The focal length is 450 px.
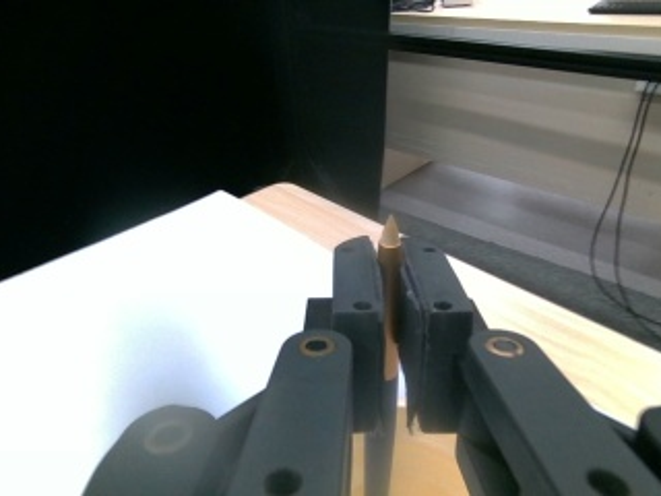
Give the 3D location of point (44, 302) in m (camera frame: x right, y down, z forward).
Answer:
(-0.275, 0.053, 0.439)

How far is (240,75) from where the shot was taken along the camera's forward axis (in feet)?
4.531

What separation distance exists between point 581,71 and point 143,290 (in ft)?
2.906

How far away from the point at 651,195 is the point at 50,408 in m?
1.435

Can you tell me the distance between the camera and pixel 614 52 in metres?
0.818

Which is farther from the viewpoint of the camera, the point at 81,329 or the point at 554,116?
the point at 554,116

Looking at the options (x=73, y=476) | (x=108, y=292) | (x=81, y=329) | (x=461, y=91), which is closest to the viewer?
(x=73, y=476)

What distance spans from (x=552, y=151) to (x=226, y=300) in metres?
1.263

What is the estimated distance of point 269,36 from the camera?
1.388 meters

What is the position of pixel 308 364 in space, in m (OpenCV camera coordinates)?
(-0.003, 0.017, 0.065)

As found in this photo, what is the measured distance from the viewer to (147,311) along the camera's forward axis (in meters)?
0.417

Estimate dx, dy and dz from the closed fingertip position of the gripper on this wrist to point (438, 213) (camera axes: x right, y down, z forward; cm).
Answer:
(43.2, -14.6, 170.9)

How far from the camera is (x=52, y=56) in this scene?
1.032m

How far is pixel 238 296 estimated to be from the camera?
1.396 feet

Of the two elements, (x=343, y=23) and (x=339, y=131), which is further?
(x=339, y=131)

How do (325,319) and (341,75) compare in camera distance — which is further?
(341,75)

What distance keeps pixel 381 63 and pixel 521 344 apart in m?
1.240

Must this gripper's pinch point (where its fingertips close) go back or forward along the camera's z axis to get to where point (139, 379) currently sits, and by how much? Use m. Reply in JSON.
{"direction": "forward", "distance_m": 0.238}

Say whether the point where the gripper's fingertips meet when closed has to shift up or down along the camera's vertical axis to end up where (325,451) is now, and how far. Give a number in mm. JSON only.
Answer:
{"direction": "down", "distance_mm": 16}

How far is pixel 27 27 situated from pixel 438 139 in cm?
124.3

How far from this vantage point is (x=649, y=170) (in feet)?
3.901

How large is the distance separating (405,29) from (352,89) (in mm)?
216

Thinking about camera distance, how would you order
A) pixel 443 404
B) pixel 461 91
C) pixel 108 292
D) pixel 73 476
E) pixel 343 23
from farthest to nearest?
pixel 461 91 > pixel 343 23 > pixel 108 292 > pixel 73 476 > pixel 443 404

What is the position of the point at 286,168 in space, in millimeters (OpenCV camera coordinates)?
(-159, -287, 1624)

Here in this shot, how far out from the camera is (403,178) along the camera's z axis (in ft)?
6.892

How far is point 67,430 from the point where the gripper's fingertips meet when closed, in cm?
30.9

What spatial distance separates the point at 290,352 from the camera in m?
0.068
